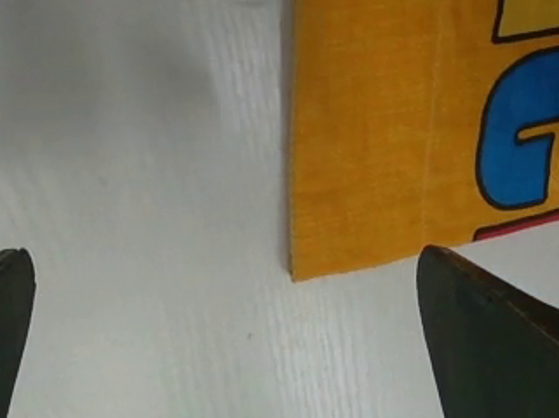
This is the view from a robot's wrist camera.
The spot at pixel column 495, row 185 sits 23.9 cm from the camera.
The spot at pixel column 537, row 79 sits 22.4 cm from the camera.
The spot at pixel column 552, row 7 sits 21.3 cm from the camera.
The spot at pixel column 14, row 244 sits 17.9 cm from the camera.
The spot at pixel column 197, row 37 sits 17.2 cm from the camera.
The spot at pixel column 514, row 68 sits 21.8 cm from the camera.
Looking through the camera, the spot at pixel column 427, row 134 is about 21.6 cm away.
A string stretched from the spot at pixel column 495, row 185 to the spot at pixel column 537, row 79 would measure 3.8 cm.
